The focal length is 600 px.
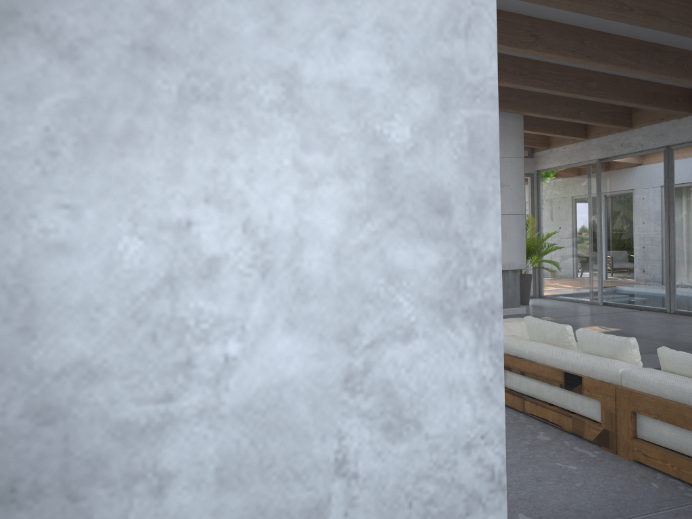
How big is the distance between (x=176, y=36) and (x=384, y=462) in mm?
459

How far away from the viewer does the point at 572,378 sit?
395 centimetres

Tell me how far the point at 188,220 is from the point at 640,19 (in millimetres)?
6504

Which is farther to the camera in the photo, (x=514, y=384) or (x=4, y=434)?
(x=514, y=384)

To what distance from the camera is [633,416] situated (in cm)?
348

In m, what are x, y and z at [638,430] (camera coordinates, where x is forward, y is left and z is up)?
(3.47, -1.70, -0.99)

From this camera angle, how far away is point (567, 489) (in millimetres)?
3136

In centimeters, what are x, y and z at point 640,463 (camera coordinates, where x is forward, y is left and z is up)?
(345, -170, -118)

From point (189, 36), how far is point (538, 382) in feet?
13.9

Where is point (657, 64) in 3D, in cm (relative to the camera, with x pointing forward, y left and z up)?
(742, -386, 241)

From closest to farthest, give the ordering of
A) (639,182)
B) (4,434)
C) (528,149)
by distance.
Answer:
(4,434), (639,182), (528,149)

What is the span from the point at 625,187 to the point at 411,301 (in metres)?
11.3

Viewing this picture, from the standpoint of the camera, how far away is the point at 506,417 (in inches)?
174

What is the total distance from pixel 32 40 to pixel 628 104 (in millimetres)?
9652

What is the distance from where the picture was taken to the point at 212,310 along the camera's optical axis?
21.9 inches

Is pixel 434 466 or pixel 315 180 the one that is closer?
pixel 315 180

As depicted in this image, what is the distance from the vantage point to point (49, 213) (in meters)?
0.51

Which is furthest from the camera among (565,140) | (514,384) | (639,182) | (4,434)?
(565,140)

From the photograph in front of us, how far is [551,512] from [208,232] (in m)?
2.86

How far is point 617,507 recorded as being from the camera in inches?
115

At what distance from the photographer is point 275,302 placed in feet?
1.89

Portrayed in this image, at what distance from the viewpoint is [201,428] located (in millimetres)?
553
